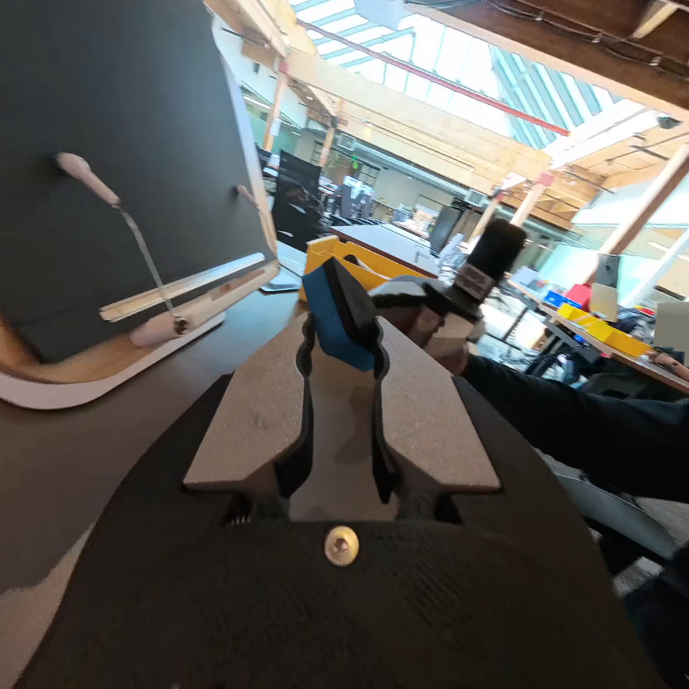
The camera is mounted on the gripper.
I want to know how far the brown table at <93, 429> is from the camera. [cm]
19.9 centimeters.
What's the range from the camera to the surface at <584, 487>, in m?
0.465 meters.
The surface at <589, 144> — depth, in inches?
187.9 inches.
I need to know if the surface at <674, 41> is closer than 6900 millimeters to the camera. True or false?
True.
